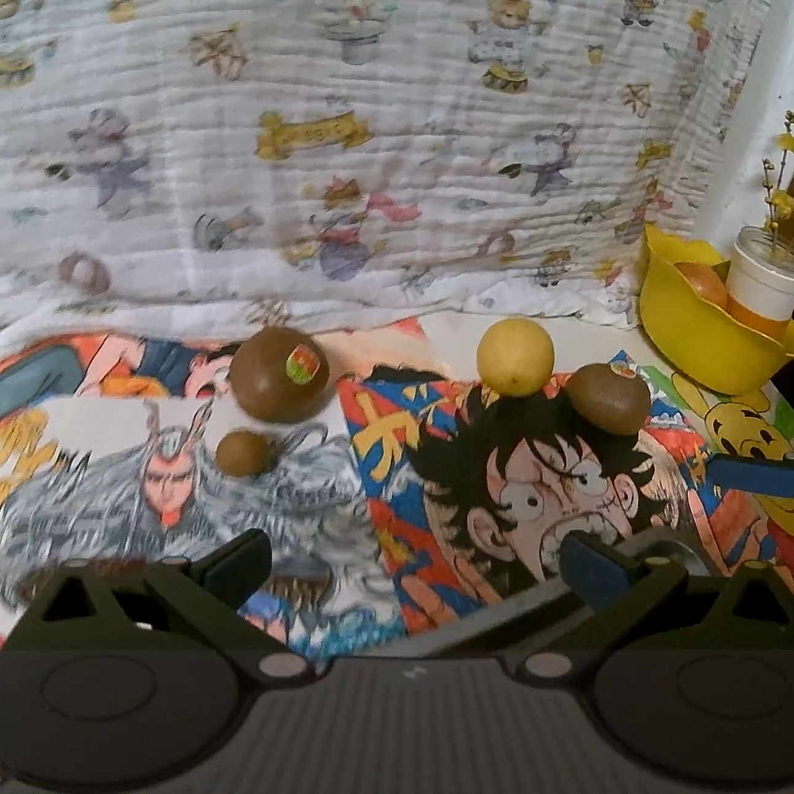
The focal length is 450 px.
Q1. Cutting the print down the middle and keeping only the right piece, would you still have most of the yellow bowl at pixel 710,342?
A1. yes

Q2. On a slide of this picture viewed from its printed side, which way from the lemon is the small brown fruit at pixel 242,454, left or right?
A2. left

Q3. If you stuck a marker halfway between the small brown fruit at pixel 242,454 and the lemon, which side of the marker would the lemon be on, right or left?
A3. right

